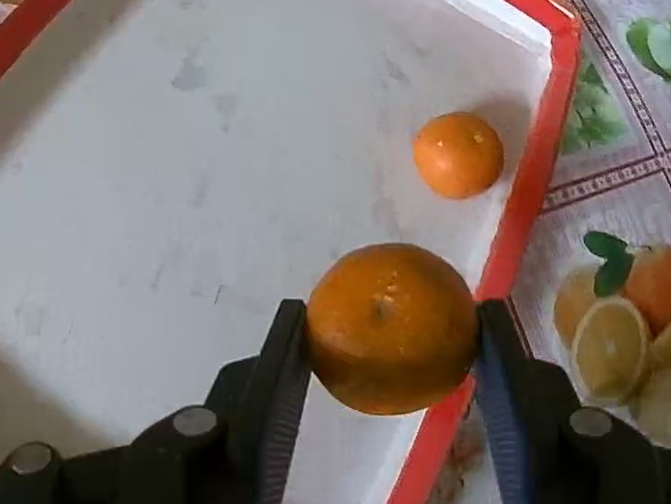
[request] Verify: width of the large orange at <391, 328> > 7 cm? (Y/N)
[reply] N
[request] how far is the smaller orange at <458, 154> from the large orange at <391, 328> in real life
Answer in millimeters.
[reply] ~108 mm
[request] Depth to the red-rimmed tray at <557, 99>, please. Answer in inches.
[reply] ~8.9 in
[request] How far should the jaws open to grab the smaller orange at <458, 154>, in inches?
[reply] ~1.3 in
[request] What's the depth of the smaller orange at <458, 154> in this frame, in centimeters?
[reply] ~20.1 cm
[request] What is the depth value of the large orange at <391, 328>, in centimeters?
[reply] ~10.2 cm
